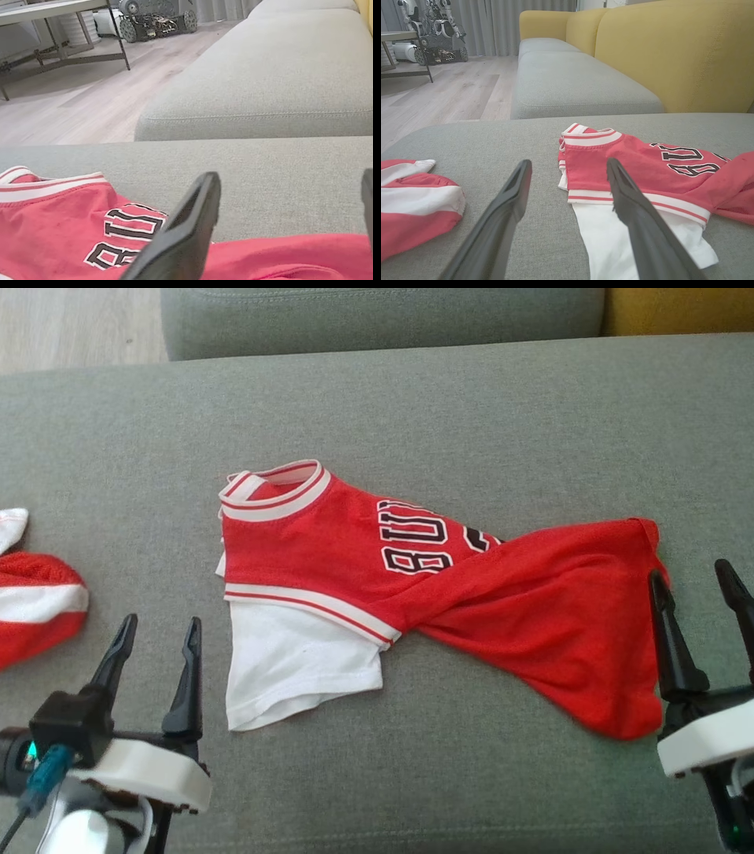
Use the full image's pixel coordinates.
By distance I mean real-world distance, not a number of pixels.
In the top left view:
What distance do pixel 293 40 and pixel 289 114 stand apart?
42.5 cm

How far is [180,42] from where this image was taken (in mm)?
3079

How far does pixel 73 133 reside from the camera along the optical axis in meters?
1.712

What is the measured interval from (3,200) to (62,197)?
55mm

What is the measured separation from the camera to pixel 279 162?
16.14 inches

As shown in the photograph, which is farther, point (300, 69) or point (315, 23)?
point (315, 23)

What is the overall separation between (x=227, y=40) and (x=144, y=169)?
0.822 metres

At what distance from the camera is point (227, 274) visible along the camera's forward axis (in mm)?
230

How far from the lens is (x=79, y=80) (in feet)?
8.229

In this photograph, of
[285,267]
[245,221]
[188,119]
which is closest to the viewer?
[285,267]

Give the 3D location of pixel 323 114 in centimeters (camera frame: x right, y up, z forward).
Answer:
(25.0, 4.9, 61.8)

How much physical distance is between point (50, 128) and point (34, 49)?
1.410m

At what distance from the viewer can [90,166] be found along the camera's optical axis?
1.704 ft

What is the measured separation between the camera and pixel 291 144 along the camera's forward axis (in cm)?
45.6

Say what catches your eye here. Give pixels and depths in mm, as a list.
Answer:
- jersey [44,247]: 321 mm

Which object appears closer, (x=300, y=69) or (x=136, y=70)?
(x=300, y=69)

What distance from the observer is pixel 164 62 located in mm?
2571

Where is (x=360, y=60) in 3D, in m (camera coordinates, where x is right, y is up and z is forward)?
(0.409, 0.193, 0.776)
